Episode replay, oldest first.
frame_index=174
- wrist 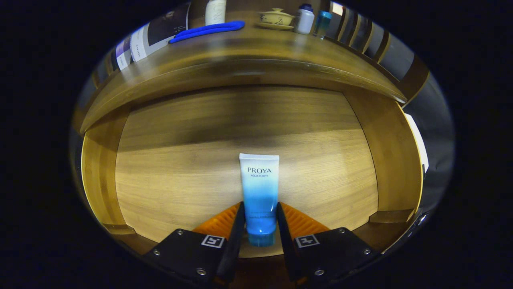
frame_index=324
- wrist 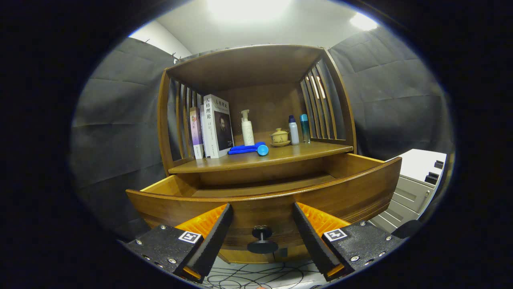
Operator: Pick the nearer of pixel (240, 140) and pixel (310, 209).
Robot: Pixel (310, 209).
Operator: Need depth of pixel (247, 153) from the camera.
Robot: 19.0 in.
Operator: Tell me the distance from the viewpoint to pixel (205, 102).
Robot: 16.7 in.
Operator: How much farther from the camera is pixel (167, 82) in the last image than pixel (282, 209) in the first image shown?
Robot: 6.6 in.
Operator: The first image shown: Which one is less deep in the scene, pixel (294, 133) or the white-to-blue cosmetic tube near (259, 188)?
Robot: The white-to-blue cosmetic tube near (259, 188).
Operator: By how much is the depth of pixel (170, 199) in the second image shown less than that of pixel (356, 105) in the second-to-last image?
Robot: 2.2 in.
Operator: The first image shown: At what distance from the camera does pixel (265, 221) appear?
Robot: 4.7 in.
